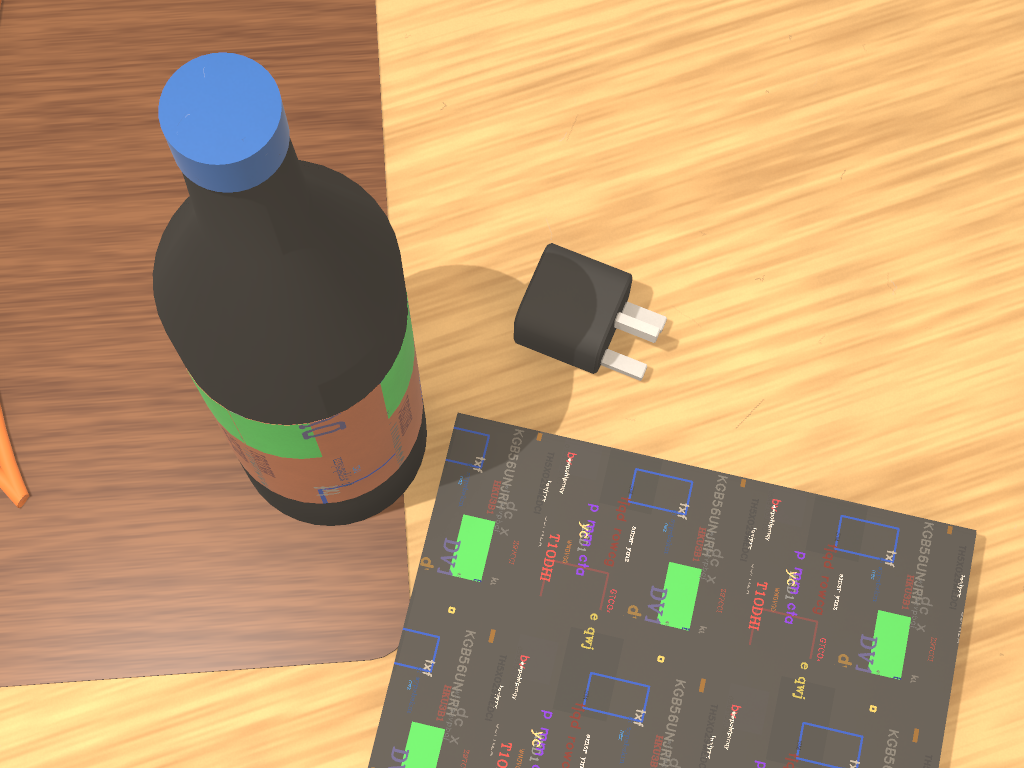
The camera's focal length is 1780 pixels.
**How far is point (x=743, y=169) from me, looking through this camera?**
About 75.8 centimeters

**Depth check: which is nearer the camera, the charger at (x=582, y=313) or the bottle at (x=286, y=302)?**
The bottle

**Give me the depth of point (x=427, y=440).**
About 72.3 centimeters

**Point (x=237, y=60) nearer to the lens than point (x=546, y=349)? True or false?**
True

